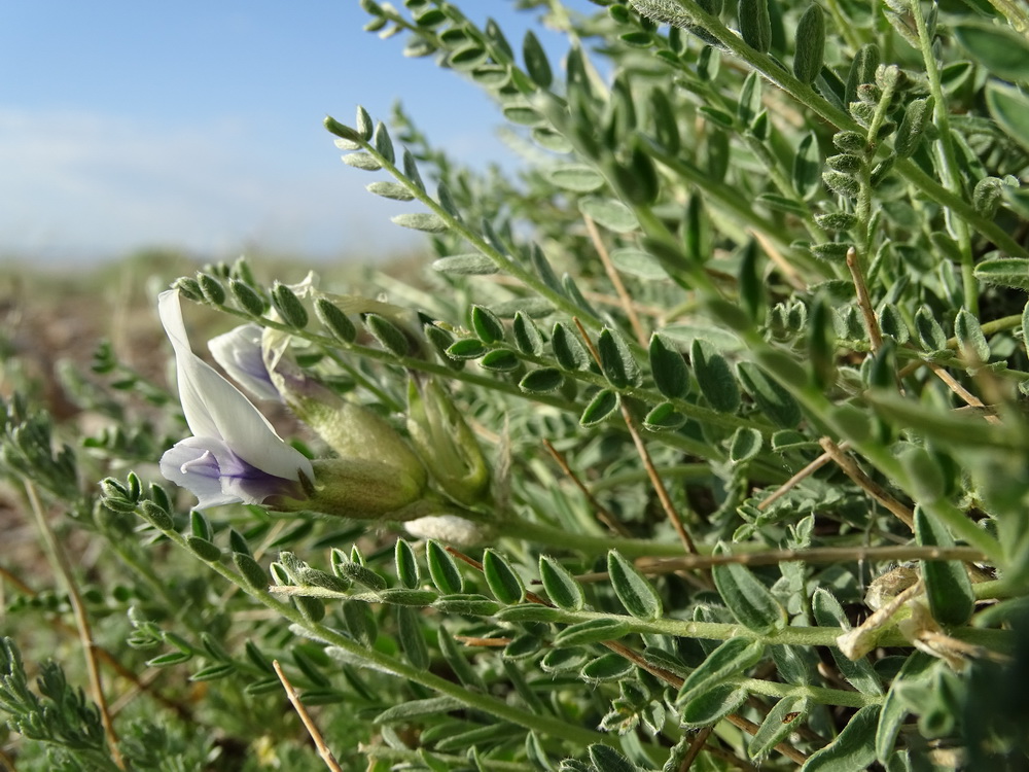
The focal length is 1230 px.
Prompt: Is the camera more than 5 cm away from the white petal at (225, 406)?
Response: yes

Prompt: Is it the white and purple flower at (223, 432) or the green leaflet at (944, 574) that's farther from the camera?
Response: white and purple flower

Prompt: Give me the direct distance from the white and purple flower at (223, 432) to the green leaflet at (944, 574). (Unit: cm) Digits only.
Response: 6.5

